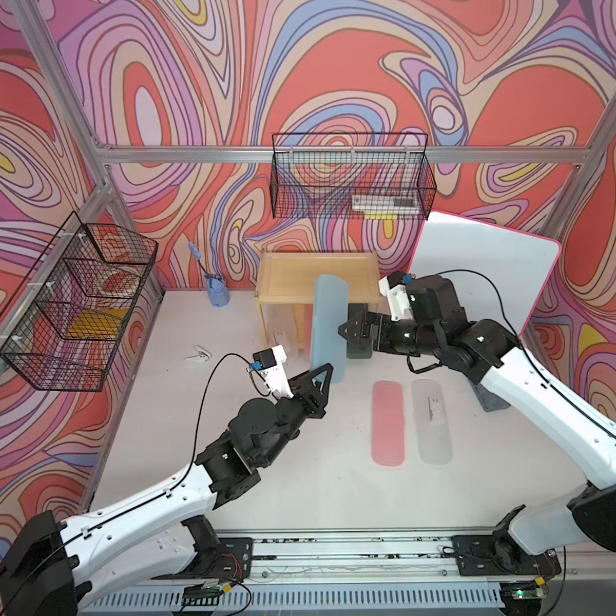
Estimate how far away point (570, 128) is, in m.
0.89
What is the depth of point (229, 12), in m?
0.73
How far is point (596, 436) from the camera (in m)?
0.43
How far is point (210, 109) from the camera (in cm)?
85.9
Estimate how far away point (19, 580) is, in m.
0.43
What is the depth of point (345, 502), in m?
0.83
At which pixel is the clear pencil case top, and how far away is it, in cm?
(432, 430), 92.4 cm
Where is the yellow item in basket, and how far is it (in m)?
(99, 325), 0.732 m
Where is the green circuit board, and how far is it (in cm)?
(208, 592), 71.4 cm
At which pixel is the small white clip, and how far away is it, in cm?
(199, 360), 104.1 cm
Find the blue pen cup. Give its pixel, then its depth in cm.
(218, 287), 113.0 cm
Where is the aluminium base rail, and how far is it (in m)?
(218, 572), 0.728 m
